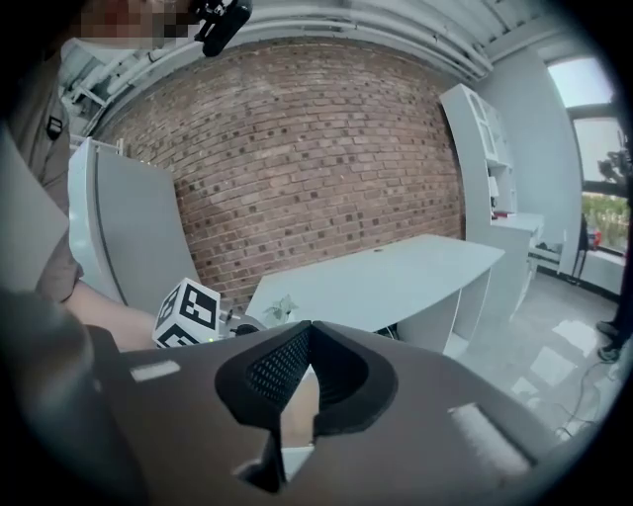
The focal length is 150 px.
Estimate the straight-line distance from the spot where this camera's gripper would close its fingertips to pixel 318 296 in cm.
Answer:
45.4

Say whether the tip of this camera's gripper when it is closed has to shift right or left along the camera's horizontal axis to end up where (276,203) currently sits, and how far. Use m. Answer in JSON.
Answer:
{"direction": "left", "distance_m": 0.203}

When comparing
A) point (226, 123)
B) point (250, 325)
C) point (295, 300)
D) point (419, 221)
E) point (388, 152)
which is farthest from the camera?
point (419, 221)

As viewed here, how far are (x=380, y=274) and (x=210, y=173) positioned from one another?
3.364ft

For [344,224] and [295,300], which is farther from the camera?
[344,224]

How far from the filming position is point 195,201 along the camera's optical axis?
28.01 inches

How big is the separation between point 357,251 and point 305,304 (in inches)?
21.19

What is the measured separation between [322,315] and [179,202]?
1003 mm

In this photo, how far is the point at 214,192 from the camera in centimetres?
72.1

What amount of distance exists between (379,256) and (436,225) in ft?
2.181

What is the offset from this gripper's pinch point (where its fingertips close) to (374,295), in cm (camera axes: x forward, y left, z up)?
(36.2, -20.6, -10.3)

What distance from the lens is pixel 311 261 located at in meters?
0.885

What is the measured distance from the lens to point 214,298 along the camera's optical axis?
184 millimetres

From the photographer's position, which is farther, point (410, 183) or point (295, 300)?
point (410, 183)

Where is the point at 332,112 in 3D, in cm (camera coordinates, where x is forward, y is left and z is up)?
(70.6, -10.8, 82.4)

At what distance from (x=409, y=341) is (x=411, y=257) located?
619mm

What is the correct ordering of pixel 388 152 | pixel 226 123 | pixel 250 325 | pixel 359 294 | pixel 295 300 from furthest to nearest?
1. pixel 388 152
2. pixel 226 123
3. pixel 295 300
4. pixel 359 294
5. pixel 250 325

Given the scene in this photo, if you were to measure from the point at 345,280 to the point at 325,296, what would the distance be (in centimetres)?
13.4

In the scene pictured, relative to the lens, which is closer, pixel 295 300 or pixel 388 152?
pixel 295 300

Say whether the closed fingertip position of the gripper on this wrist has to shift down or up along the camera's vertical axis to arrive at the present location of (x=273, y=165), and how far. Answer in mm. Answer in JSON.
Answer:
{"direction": "up", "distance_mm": 513}

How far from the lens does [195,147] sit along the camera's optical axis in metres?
0.638

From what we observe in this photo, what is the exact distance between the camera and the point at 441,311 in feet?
1.834

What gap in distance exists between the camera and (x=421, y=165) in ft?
2.794

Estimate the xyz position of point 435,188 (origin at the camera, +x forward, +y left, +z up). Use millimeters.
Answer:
(903, -914, 464)

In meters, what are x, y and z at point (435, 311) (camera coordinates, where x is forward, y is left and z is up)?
(0.598, -0.606, -0.313)

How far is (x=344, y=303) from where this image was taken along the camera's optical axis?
0.468m

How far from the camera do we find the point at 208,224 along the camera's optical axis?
75.3 cm
